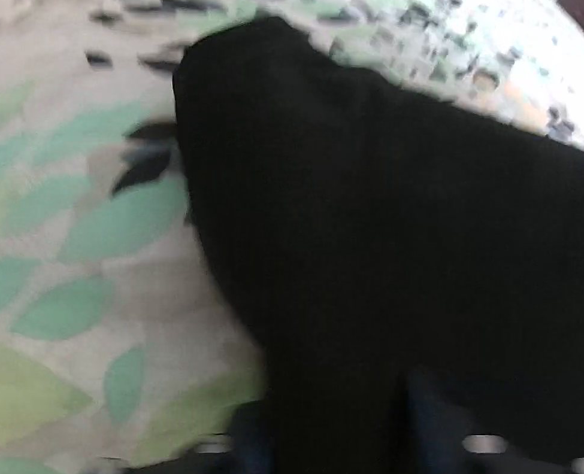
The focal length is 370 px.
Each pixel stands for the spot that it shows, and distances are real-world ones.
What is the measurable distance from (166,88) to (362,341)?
0.160 meters

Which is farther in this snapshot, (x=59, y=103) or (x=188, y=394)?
(x=59, y=103)

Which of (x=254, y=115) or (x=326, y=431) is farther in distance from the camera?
(x=254, y=115)

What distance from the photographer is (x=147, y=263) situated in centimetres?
13.5

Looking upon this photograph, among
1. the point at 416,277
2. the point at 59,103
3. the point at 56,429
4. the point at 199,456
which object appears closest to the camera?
the point at 199,456

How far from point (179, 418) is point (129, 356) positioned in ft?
0.091

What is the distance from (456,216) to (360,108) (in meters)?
0.066

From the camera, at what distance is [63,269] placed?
0.124 meters

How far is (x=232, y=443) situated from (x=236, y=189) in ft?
0.272

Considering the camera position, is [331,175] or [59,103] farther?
[59,103]

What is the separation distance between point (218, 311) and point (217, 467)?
0.232ft

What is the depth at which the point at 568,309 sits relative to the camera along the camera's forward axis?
0.478ft

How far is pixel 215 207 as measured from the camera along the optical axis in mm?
131

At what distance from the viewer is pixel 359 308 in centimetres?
12.1

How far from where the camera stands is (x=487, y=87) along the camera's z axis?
0.969ft

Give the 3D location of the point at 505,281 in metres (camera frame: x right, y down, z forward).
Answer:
(0.096, 0.019, 0.147)

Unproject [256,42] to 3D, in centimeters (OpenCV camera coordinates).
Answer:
(-1.9, -9.0, 15.3)

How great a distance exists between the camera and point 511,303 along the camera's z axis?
14.3 cm

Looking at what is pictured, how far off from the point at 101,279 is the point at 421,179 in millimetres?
139

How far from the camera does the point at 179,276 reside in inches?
5.37

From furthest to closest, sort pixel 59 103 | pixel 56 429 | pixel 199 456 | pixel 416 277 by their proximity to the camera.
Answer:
1. pixel 59 103
2. pixel 416 277
3. pixel 56 429
4. pixel 199 456

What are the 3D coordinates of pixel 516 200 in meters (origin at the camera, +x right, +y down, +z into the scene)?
(0.116, -0.022, 0.168)

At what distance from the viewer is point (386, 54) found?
0.265 m
